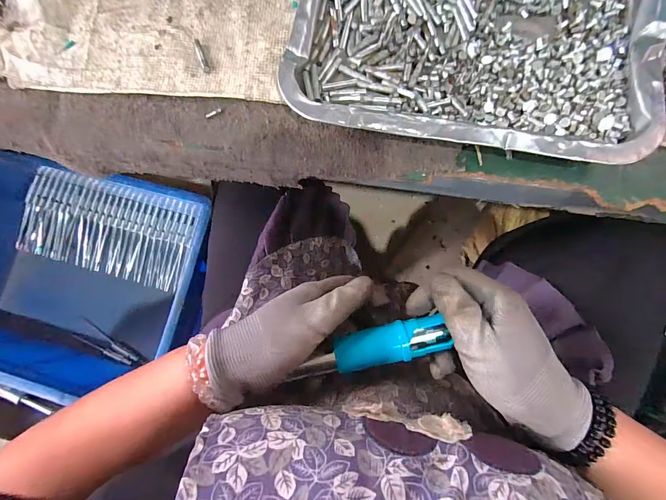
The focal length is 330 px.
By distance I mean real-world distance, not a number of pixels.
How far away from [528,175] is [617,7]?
0.138 m

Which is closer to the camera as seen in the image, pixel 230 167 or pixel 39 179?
pixel 230 167

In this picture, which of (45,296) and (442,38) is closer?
(442,38)

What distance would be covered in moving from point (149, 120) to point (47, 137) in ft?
0.294

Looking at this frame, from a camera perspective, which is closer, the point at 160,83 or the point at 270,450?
the point at 270,450

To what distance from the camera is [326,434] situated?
0.182 metres

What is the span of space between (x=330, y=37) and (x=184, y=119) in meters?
0.130

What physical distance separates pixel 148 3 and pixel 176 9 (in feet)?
0.085

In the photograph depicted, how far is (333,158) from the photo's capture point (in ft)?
0.829

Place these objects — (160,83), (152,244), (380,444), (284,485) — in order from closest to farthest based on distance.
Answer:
(284,485) → (380,444) → (160,83) → (152,244)

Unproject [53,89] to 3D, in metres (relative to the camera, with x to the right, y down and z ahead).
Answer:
(-0.229, -0.131, 0.272)

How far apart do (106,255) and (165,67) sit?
435 millimetres

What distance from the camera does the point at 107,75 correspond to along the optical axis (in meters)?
0.271

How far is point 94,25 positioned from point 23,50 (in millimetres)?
60

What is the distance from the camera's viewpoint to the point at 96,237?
0.582 meters

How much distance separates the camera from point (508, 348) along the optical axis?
222 mm

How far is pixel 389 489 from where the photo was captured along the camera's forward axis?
0.521 feet

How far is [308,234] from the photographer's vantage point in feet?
1.254

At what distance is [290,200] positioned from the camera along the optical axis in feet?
1.194

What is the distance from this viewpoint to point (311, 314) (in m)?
0.244

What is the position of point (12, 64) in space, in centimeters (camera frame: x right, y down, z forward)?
(-26.6, -15.4, 27.5)

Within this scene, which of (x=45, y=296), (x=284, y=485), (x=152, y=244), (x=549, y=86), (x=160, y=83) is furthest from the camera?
(x=45, y=296)

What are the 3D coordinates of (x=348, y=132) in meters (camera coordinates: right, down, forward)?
(0.012, -0.089, 0.253)
